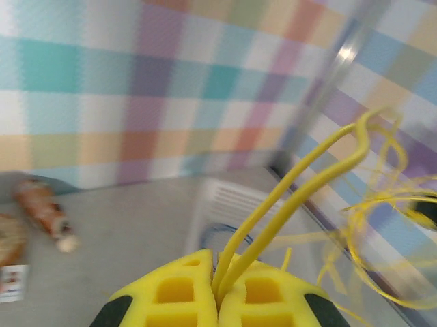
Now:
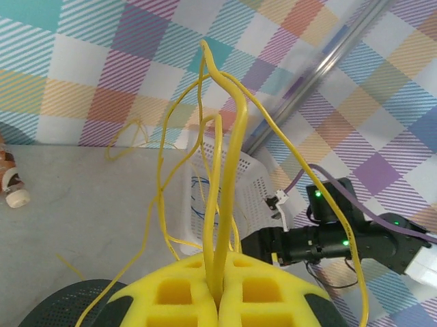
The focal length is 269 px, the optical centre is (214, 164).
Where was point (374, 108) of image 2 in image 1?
[404, 95]
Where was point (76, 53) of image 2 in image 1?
[99, 106]
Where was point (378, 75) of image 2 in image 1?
[401, 61]
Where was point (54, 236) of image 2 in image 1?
[103, 273]
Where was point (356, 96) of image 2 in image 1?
[381, 87]
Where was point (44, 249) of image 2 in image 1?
[95, 287]
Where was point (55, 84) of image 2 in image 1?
[86, 136]
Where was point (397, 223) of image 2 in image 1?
moved
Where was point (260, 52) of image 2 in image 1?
[269, 66]
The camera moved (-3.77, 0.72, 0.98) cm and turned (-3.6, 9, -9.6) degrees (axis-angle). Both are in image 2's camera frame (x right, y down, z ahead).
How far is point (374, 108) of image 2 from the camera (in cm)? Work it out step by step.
In image 1: (404, 95)
Lens distortion: small
Without the rotation = (404, 95) rotated by (3.6, -9, 9.6) degrees = (358, 111)
Shift in x = 358 - 374 = -16 px
Pixels from centre = 358 - 214 = 144 px
Depth = (focal length · move right - pixels from centre · move ahead) / shift = (269 · (-3.77) - 144 · 0.98) / (-16) = (-1014.13 - 141.12) / (-16) = -1155.25 / (-16) = 72.2 cm
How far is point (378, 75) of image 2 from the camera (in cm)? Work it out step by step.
In image 1: (401, 61)
Lens distortion: small
Without the rotation = (401, 61) rotated by (3.6, -9, 9.6) degrees = (362, 79)
Shift in x = 362 - 378 = -16 px
Pixels from centre = 362 - 214 = 148 px
Depth = (focal length · move right - pixels from centre · move ahead) / shift = (269 · (-3.77) - 148 · 0.98) / (-16) = (-1014.13 - 145.04) / (-16) = -1159.17 / (-16) = 72.4 cm
